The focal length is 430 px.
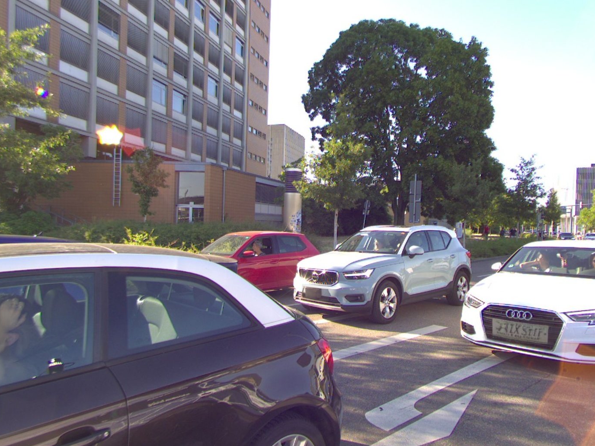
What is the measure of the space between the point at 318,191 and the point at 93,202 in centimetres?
2004

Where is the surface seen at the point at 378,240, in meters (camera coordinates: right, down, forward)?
(1.71, 0.36, 9.04)

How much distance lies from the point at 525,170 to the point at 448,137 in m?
6.18

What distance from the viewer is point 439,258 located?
8268 millimetres

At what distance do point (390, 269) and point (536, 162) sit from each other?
101 ft

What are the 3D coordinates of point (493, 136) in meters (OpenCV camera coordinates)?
(15.45, -6.55, 33.97)

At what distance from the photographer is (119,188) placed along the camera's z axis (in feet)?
92.9

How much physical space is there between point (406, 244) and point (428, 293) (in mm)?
1009

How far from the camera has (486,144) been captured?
33.5 m

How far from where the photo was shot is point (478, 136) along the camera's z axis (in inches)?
1277

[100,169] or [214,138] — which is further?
[214,138]

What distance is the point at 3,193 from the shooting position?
24.5m

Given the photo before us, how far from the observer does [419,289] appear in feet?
25.4

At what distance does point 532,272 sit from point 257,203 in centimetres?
2918

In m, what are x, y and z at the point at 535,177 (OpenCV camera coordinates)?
(17.76, -3.26, 32.15)

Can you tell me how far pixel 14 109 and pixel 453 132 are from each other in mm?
29530

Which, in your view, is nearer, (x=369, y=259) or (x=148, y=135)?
(x=369, y=259)

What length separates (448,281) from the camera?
8492 mm

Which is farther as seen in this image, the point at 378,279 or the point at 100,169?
the point at 100,169

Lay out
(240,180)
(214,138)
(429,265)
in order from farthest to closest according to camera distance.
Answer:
(214,138), (240,180), (429,265)

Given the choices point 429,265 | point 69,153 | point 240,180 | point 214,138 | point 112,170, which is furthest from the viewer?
point 214,138

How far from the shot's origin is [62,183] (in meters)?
25.2

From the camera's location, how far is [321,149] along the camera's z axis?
51.2ft
